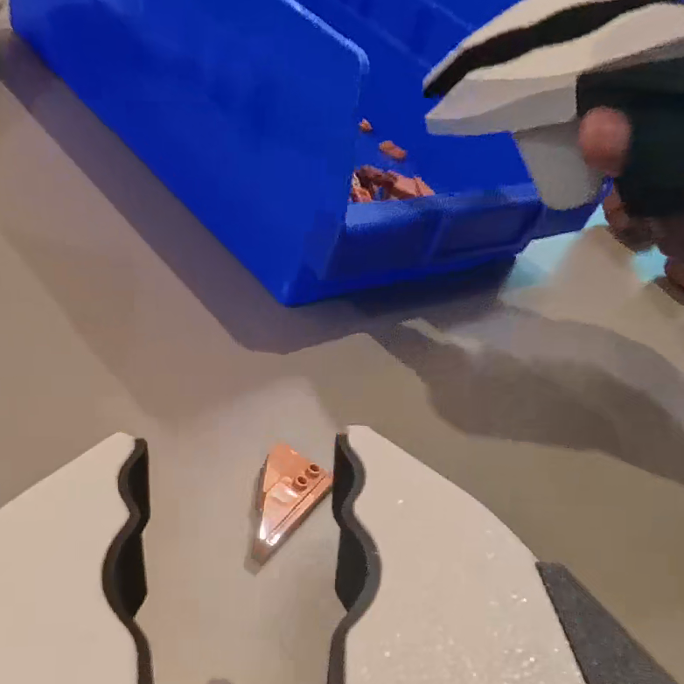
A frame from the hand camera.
> Guess how far the spot at pixel [343, 647] is from the lens.
A) 10 inches
B) 5 inches
C) 3 inches
C)
> Camera-to-spot at pixel [570, 39] range?
A) 12 inches
B) 26 inches
A)
> I want to know how far the spot at pixel [198, 24] is from the spot at pixel [343, 647].
A) 11 inches
B) 24 inches
A)
> What's the range from the camera to the spot at pixel [655, 486]?
A) 12 inches
B) 20 inches
C) 5 inches
D) 8 inches
A)
> Estimate the camera's range to the spot at pixel [416, 337].
A) 45 inches
B) 13 inches
C) 24 inches
D) 7 inches
B)
> How far back from the lens is the spot at pixel [513, 610]?
A) 1 inch
B) 3 inches
C) 2 inches
B)
